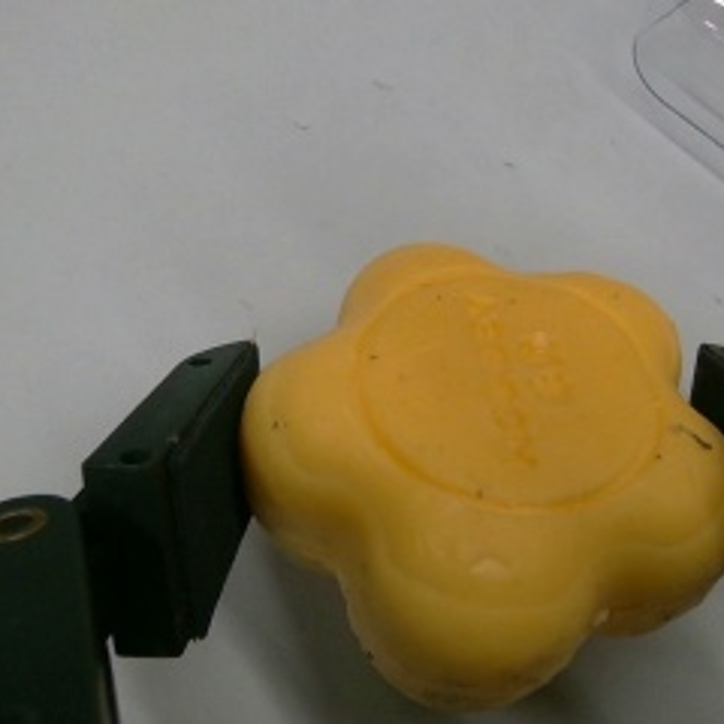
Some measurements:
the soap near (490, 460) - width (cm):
5.3
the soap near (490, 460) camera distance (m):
0.070
